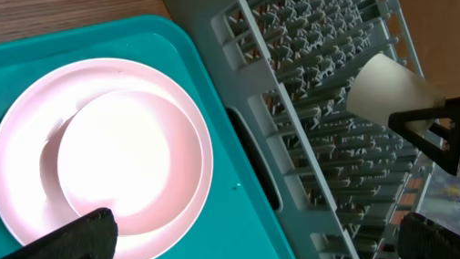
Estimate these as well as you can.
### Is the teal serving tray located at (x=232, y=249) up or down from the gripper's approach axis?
down

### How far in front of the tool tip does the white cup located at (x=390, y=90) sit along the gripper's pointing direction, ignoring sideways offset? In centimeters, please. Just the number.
23.1

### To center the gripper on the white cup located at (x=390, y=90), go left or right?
right

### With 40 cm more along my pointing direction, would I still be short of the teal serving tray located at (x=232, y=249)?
nope

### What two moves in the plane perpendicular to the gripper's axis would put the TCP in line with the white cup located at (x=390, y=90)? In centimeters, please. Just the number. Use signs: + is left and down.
-14.3, 4.1

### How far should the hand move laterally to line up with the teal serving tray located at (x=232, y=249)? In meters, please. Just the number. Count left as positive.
0.030

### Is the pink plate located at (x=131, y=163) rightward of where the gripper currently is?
nope

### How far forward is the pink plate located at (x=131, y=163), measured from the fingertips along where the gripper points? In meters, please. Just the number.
0.164

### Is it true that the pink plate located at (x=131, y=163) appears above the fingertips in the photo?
yep

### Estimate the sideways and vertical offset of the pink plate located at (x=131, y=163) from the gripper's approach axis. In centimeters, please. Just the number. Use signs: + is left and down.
12.1, 9.0

